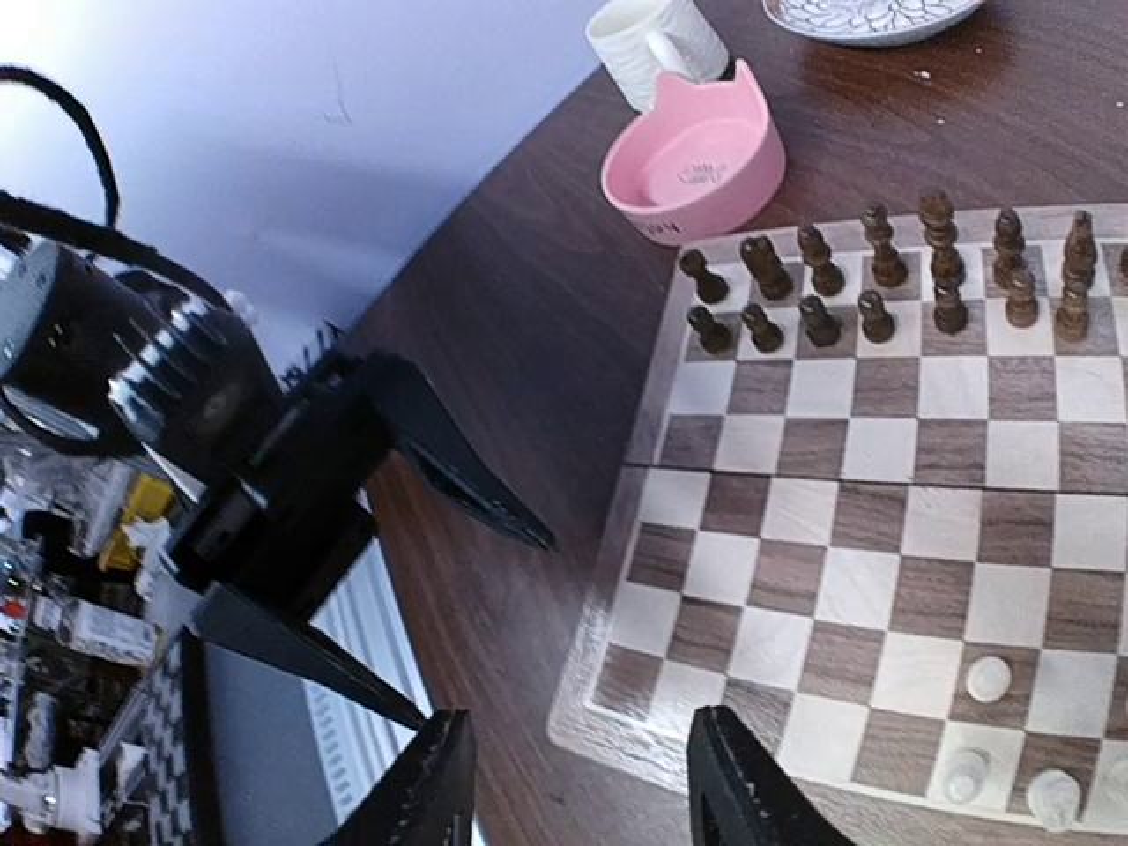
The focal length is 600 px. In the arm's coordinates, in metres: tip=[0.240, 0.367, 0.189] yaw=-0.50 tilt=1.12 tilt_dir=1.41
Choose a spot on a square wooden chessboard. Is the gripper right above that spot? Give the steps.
Square wooden chessboard: pixel (848, 520)
Spot straight below the gripper: (811, 739)
Offset right in the picture ~ 0.030 m
Offset up in the picture ~ 0.083 m
Picture right, in the arm's axes = (cos(yaw), sin(yaw)) = (cos(-0.50), sin(-0.50)) = (0.878, -0.479)
Picture up, in the arm's axes = (-sin(yaw), cos(yaw)) = (0.479, 0.878)
Move = offset right * picture right + offset up * picture up = 0.030 * (0.878, -0.479) + 0.083 * (0.479, 0.878) = (0.066, 0.059) m
Target = tip + move = (0.240, 0.367) + (0.066, 0.059) = (0.306, 0.426) m
Distance to move = sqrt(0.066**2 + 0.059**2) = 0.089 m
Lined up (within 0.02 m)? 0.089 >= 0.02, so no
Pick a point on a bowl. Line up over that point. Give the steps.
Bowl: pixel (695, 166)
Spot straight below the gripper: (811, 739)
Offset right in the picture ~ 0.002 m
Offset up in the picture ~ 0.363 m
Picture right, in the arm's axes = (cos(yaw), sin(yaw)) = (cos(-0.50), sin(-0.50)) = (0.878, -0.479)
Picture up, in the arm's axes = (-sin(yaw), cos(yaw)) = (0.479, 0.878)
Move = offset right * picture right + offset up * picture up = 0.002 * (0.878, -0.479) + 0.363 * (0.479, 0.878) = (0.176, 0.318) m
Target = tip + move = (0.240, 0.367) + (0.176, 0.318) = (0.416, 0.685) m
Distance to move = sqrt(0.176**2 + 0.318**2) = 0.363 m
Lined up to begin with (within 0.02 m)? 0.363 >= 0.02, so no
